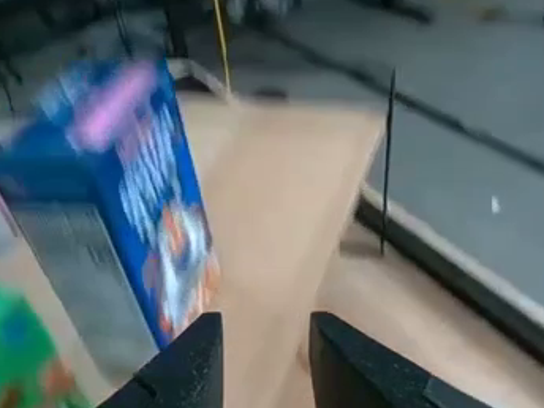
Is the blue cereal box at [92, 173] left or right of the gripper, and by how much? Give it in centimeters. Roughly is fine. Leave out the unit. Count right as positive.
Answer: -5
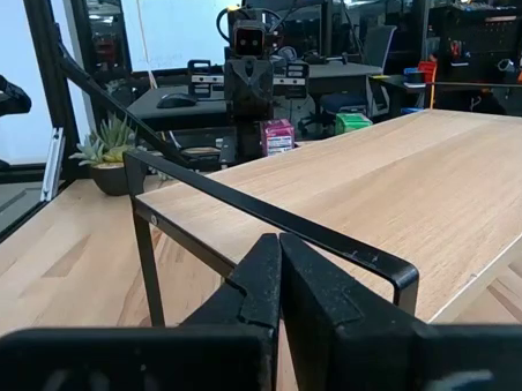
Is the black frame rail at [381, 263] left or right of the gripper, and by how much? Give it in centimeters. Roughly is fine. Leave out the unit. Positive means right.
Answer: 3
